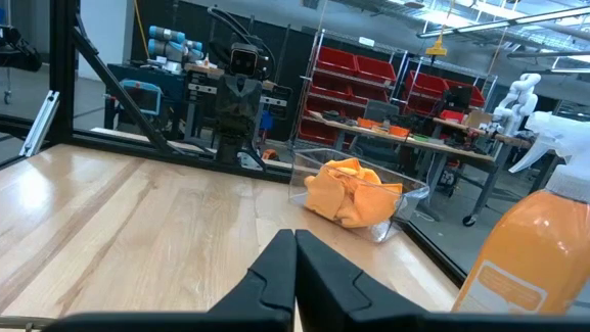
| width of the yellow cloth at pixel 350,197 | 14.5 cm. |
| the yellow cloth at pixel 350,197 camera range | 58.1 cm. |
